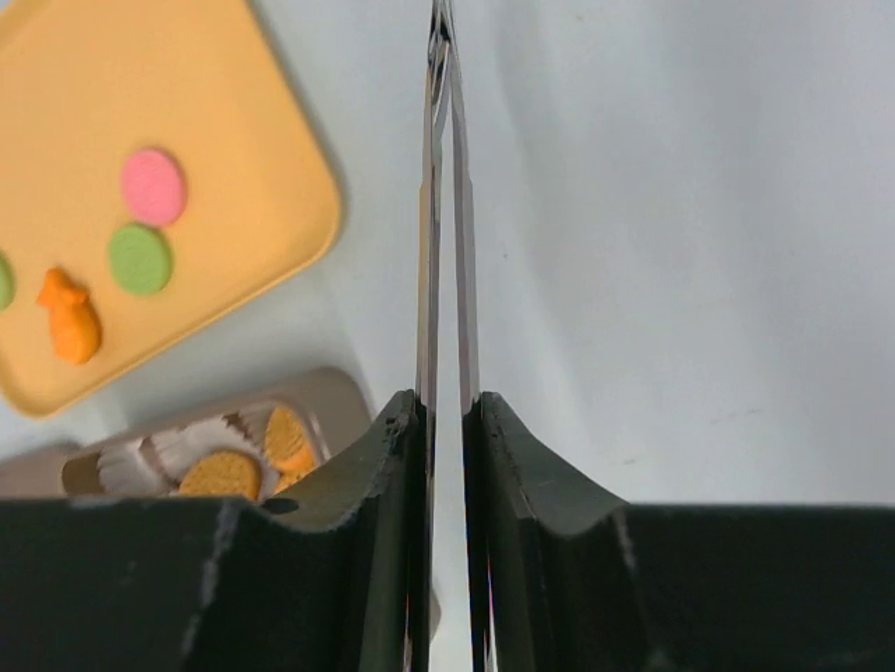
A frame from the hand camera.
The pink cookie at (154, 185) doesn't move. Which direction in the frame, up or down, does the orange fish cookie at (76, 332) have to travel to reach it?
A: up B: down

A: up

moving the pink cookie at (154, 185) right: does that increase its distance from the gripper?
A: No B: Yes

A: No

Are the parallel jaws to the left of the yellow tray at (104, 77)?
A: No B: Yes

A: No

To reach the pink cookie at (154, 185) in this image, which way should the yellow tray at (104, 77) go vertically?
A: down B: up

A: down

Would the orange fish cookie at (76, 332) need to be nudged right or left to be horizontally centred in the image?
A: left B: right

B: right

